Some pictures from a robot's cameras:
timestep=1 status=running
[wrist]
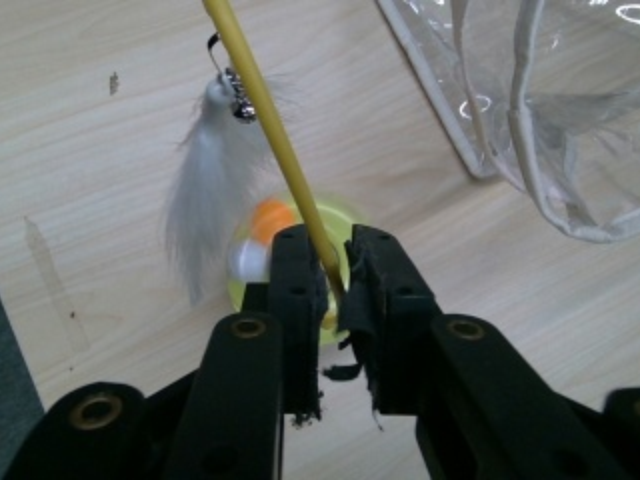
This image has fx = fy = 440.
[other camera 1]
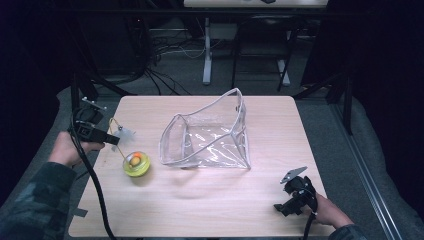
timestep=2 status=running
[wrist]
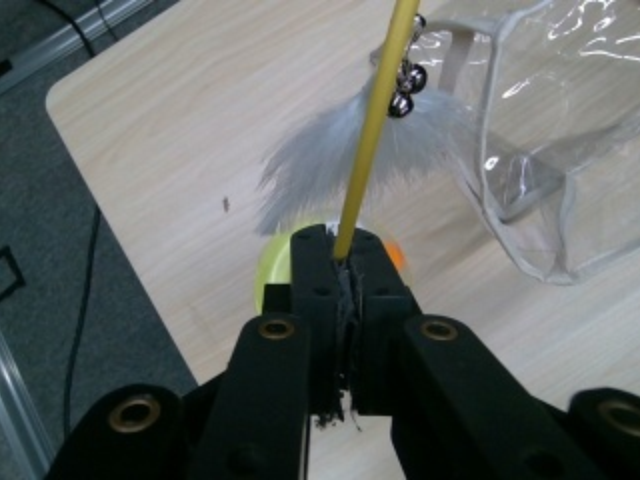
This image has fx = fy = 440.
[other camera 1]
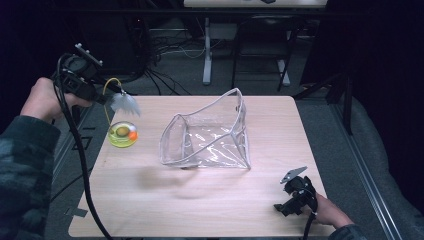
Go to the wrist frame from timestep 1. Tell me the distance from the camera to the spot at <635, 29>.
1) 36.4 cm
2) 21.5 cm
1
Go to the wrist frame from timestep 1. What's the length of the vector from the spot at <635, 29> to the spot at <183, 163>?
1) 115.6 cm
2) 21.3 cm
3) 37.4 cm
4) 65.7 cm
3
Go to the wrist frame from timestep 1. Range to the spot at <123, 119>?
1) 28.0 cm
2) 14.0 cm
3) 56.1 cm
1
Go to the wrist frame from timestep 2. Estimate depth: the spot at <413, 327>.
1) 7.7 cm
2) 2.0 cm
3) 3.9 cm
1
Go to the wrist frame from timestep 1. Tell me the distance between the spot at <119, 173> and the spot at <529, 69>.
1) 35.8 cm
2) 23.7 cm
2
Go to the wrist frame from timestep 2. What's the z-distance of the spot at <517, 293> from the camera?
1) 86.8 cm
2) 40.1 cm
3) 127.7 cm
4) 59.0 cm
2
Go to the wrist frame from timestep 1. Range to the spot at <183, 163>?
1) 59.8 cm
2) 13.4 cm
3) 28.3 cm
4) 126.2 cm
3
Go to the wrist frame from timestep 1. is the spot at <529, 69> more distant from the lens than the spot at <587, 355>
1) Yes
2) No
2
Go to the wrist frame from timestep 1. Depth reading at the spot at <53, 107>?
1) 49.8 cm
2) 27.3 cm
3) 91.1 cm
2
